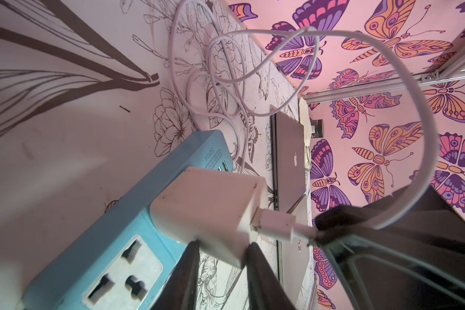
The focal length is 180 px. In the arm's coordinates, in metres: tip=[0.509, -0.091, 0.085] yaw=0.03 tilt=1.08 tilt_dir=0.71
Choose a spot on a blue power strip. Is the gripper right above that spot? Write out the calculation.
Blue power strip: pixel (56, 291)
Going straight down, the gripper lands at: (223, 252)
Gap right in the image ~ -0.053 m
Gap up in the image ~ -0.009 m
Image right, in the arm's axes = (cos(yaw), sin(yaw)) = (cos(0.03), sin(0.03)) = (1.000, 0.030)
Image up, in the arm's axes = (-sin(yaw), cos(yaw)) = (-0.030, 1.000)
Move = gap right * image right + gap up * image up = -0.053 * (1.000, 0.030) + (-0.009) * (-0.030, 1.000) = (-0.053, -0.011) m
New position = tip + move = (0.509, -0.091) + (-0.053, -0.011) = (0.456, -0.102) m
Length of the move = sqrt((-0.053)**2 + (-0.011)**2) = 0.054 m
Lined up (within 0.02 m)? 0.054 >= 0.02, so no
